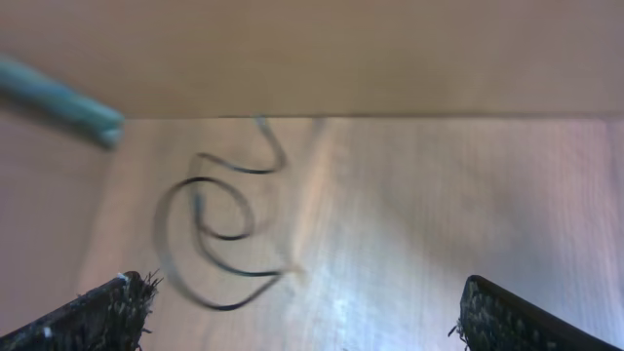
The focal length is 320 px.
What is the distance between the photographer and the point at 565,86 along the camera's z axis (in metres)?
0.34

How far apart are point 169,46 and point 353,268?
13.73 inches

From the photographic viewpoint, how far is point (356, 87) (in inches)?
15.31

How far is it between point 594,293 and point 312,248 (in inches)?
12.79

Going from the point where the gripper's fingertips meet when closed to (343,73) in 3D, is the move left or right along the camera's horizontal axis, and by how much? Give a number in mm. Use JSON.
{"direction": "right", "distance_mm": 40}

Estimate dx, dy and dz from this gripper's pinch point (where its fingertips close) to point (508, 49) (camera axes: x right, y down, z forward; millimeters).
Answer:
(184, -150, 195)

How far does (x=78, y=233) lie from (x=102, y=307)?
1.890 ft

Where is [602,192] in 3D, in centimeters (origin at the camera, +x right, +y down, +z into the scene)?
(34.4, 2.2, 36.8)

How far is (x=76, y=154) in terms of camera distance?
20.62 inches

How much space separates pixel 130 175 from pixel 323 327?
418mm

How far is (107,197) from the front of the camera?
56.1 centimetres

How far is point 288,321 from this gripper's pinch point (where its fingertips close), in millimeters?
369

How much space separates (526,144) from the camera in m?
0.40

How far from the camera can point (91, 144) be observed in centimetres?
54.8

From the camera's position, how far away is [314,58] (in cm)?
33.8

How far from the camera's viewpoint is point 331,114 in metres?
0.47

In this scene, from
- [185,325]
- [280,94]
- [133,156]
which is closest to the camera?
[280,94]

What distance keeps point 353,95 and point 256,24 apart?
6.30 inches

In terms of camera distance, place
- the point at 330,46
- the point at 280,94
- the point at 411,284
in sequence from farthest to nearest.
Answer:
the point at 280,94 > the point at 411,284 > the point at 330,46

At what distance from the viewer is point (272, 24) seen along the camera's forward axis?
0.29 m

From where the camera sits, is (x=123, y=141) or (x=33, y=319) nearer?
(x=33, y=319)

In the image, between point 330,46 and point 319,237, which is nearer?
point 330,46

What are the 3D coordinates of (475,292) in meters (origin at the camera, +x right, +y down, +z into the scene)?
(0.047, 0.033, 0.088)

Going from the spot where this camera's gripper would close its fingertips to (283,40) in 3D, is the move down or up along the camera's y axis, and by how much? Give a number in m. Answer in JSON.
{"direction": "up", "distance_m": 0.168}

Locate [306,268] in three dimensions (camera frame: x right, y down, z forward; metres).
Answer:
(-0.003, 0.131, 0.436)

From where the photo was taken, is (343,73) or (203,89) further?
(203,89)

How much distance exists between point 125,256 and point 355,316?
15.09 inches
